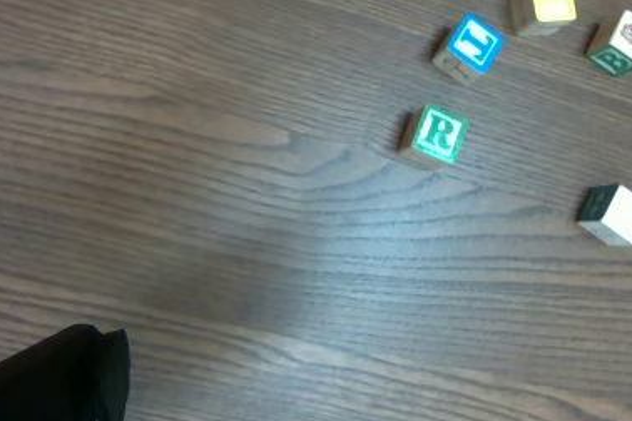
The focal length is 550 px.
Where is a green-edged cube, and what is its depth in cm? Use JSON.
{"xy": [432, 139], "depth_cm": 33.2}
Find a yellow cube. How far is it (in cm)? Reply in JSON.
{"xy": [544, 0], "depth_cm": 36.0}
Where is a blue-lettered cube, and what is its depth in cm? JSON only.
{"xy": [465, 55], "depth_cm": 34.3}
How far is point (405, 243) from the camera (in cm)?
35.3
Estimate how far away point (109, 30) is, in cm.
33.0
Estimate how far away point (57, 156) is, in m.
0.32
